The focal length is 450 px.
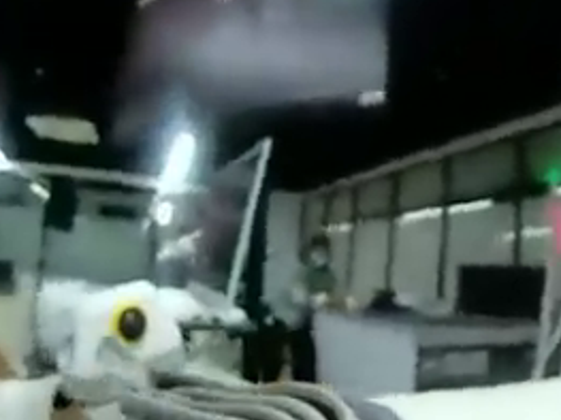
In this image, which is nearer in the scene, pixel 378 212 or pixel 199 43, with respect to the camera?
pixel 199 43

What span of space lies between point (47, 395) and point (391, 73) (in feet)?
1.783

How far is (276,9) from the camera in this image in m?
0.681

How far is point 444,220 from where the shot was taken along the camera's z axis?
13.717 ft

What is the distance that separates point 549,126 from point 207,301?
3.535 metres

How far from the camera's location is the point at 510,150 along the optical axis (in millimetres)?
3577

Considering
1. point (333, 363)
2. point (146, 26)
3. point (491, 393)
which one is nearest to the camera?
point (491, 393)

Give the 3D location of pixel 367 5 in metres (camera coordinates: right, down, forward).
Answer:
(0.118, -0.293, 0.588)

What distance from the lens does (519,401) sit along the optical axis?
0.663 meters

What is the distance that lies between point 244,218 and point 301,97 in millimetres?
189

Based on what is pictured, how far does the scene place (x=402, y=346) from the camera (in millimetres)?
2028

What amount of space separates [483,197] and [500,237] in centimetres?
42.3

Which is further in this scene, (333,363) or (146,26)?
(333,363)

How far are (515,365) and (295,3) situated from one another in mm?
2456

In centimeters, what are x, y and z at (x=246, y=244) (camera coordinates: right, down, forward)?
(-4.6, 4.6, 61.3)

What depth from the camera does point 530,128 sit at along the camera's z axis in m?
3.385

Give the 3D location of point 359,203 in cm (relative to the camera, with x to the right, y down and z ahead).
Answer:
(93.3, -7.9, 530.6)

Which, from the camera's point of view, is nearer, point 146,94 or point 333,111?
point 333,111

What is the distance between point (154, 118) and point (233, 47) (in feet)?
0.697

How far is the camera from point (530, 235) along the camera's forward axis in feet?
10.803

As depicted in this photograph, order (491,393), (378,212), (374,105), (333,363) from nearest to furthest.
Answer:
(374,105), (491,393), (333,363), (378,212)

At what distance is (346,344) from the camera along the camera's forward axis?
7.673 feet

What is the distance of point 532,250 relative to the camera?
3.244 meters
